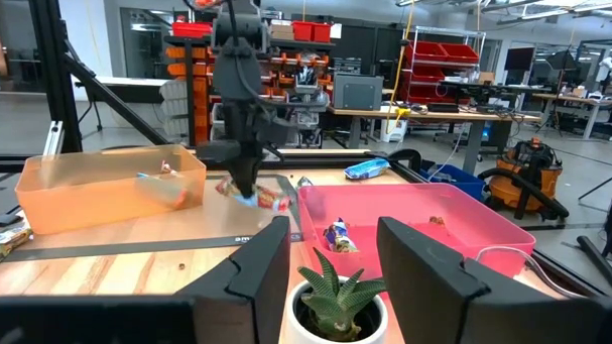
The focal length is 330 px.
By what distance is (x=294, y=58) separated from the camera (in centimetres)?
227.4

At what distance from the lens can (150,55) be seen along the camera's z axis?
4479mm

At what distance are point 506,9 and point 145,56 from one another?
5.387 meters

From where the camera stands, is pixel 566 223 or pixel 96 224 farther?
pixel 566 223

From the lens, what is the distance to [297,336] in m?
0.221

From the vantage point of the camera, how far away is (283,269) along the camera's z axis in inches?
3.39

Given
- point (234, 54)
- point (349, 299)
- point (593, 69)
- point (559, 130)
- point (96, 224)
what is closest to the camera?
point (349, 299)

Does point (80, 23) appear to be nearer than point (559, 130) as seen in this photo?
Yes

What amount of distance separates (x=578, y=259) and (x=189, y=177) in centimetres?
254.2

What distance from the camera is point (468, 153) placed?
10.376 ft

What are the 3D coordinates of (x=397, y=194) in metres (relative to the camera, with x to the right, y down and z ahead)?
(0.149, 0.036, 0.531)

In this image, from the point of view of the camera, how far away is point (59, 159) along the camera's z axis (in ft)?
1.674

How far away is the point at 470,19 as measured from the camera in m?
5.054

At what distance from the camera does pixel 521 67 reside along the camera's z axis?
357.2 cm

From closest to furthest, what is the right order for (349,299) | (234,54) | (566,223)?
1. (349,299)
2. (234,54)
3. (566,223)

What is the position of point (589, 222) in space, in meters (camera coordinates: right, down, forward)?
(2.298, 0.410, 2.641)

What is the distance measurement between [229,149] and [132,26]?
487.8cm

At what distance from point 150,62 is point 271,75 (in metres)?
3.021

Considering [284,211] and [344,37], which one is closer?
[284,211]

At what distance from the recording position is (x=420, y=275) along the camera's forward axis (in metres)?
0.075

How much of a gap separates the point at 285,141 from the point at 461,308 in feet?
1.427

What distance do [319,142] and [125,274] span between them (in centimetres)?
222.1

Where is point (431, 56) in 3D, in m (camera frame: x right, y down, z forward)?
(1.721, -1.584, 4.500)
